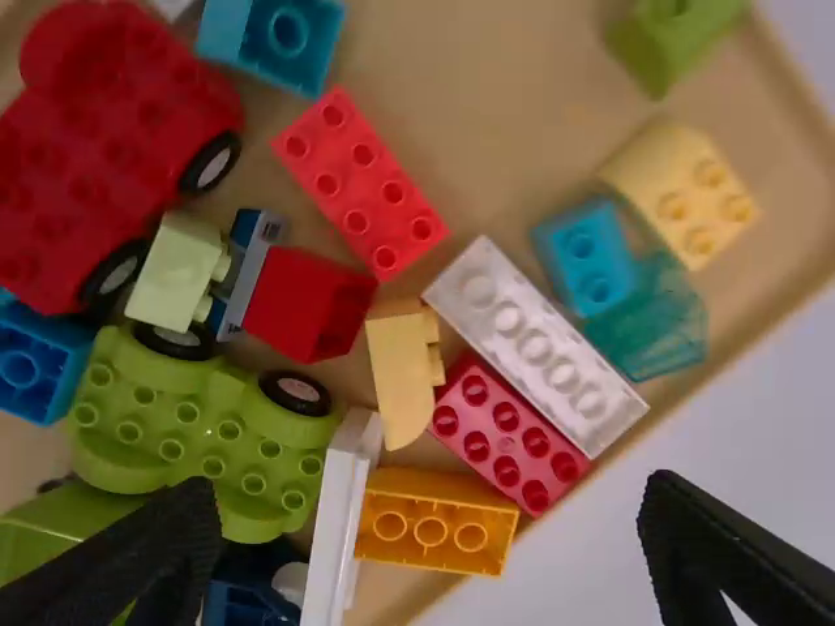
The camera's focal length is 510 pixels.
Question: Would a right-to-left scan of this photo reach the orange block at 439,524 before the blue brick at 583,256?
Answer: no

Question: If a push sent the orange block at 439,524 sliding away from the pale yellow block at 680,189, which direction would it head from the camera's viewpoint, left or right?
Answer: left

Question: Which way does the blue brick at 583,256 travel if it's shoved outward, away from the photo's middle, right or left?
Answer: right

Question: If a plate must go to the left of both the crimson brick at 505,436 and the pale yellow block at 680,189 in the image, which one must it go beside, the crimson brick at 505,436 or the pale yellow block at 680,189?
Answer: the crimson brick

